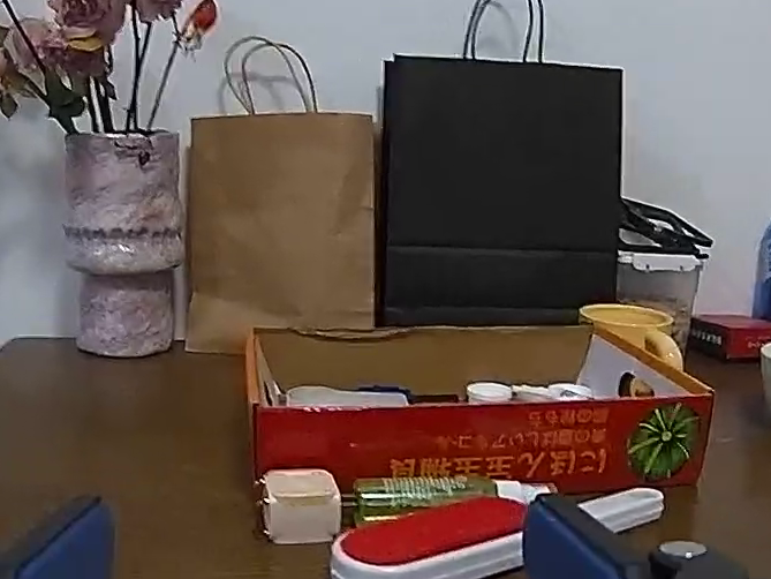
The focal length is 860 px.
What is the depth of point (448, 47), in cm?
96.6
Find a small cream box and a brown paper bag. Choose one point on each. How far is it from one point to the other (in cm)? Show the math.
Small cream box: pixel (300, 506), depth ≈ 50.0 cm
Brown paper bag: pixel (281, 231), depth ≈ 93.8 cm
Offset in the image plane ≈ 19.9 cm
Depth offset = 93.8 - 50.0 = 43.8 cm
Straight-line distance = √(offset in the image plane² + depth offset²) = √(19.9² + 43.8²) = 48.1 cm
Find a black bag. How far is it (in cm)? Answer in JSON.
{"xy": [499, 190], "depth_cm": 88.7}
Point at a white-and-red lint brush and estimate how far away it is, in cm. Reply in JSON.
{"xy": [428, 547], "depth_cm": 44.3}
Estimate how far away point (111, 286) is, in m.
0.90
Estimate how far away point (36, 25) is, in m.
0.81
